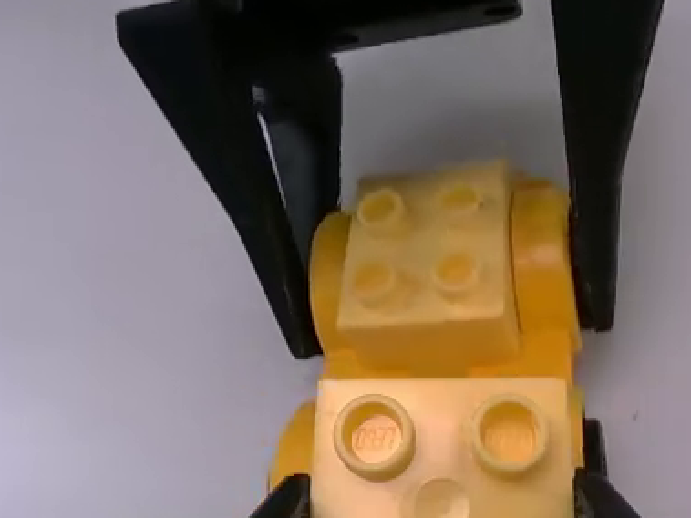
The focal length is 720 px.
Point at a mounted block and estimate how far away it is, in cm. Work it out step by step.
Pixel: (423, 261)
Endpoints: (343, 269), (510, 265)
Size in the image = √((510 − 343)² + (269 − 265)²) = 167 px
Real size ≈ 2.9 cm
Depth = focal length × real size ÷ size in the image = 720 × 2.9 ÷ 167 = 12.5 cm
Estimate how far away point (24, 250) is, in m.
0.210
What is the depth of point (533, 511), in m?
0.086
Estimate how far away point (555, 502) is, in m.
0.086
